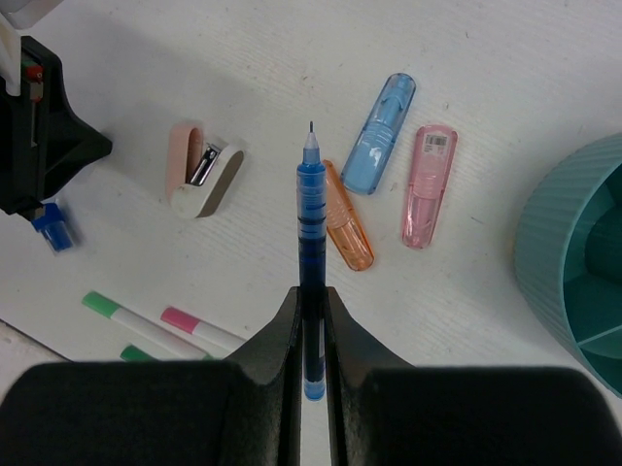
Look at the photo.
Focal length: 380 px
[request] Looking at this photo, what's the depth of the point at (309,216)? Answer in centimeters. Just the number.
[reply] 12.3
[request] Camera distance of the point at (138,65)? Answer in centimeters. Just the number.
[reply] 29.3
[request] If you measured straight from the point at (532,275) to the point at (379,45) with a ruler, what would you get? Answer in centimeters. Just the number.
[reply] 18.0
